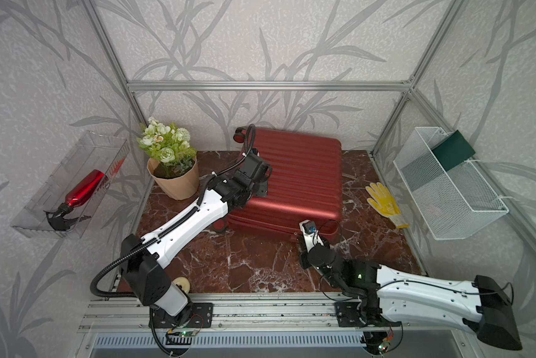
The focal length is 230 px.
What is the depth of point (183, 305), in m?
0.633
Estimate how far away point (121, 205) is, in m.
0.960
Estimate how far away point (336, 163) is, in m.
0.869
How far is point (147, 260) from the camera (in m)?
0.411
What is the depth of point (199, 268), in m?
0.848
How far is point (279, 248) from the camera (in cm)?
90.3
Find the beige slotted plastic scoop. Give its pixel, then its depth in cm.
(347, 166), 117.8 cm
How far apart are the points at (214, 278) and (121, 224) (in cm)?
46.9
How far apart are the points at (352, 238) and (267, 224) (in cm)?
38.7
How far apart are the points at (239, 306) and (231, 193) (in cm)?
48.3
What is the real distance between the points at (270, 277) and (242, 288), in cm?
10.7
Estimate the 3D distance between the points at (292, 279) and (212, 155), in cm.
71.6
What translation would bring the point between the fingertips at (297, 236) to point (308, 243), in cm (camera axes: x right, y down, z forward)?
1.1, -1.0, -10.6
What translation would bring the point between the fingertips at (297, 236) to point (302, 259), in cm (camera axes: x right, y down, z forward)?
-0.5, 3.9, -10.2
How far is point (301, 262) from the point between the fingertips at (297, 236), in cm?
11.1
